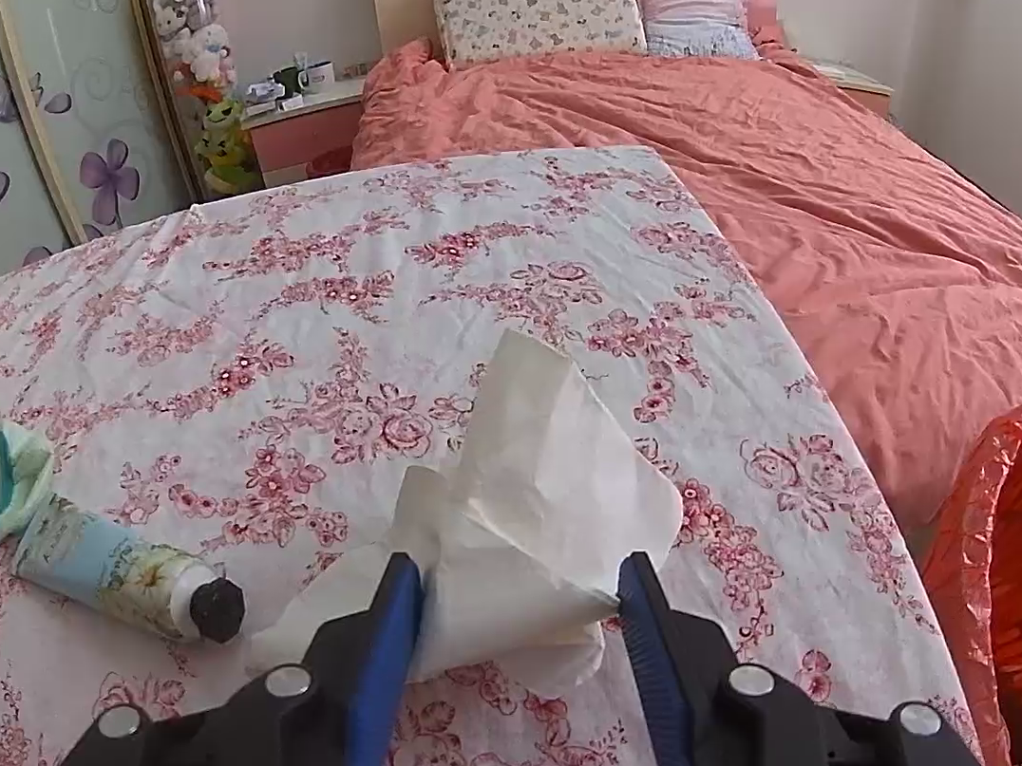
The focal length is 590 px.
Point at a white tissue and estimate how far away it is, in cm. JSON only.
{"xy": [522, 540], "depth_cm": 11.5}
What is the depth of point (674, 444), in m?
0.182
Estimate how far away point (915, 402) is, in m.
0.520
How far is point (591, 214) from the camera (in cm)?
29.2
